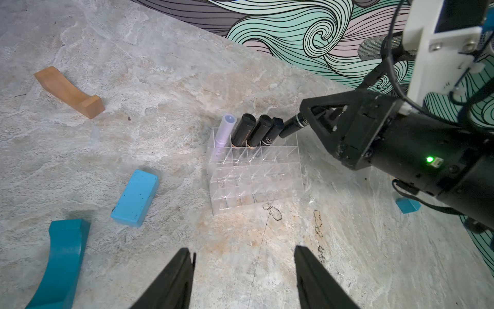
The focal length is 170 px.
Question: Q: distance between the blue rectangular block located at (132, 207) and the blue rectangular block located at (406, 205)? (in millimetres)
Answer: 552 millimetres

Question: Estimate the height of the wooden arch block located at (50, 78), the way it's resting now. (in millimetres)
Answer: 24 millimetres

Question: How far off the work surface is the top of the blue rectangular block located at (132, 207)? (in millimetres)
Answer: 29 millimetres

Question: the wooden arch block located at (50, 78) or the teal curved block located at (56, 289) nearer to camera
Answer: The teal curved block

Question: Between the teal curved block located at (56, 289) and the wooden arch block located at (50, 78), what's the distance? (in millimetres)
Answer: 247 millimetres

